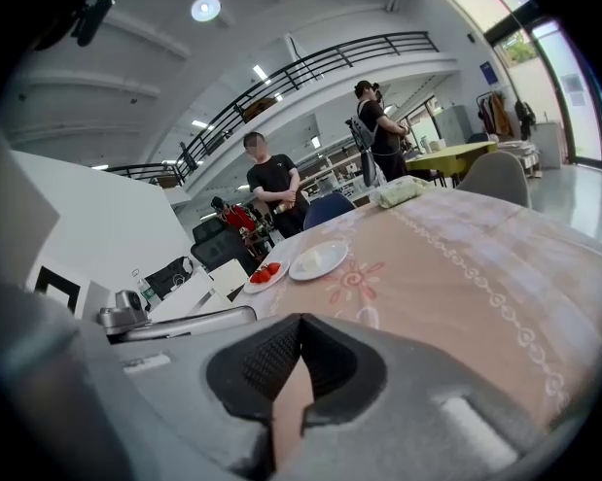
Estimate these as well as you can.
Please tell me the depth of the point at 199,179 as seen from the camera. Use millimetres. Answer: 2902 millimetres
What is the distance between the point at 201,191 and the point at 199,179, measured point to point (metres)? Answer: 0.347 metres
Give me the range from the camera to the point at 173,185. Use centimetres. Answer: 292.2 centimetres
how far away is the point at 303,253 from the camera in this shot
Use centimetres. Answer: 40.0 centimetres
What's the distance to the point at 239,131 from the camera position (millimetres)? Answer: 2356 millimetres
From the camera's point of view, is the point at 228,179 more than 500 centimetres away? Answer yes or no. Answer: no
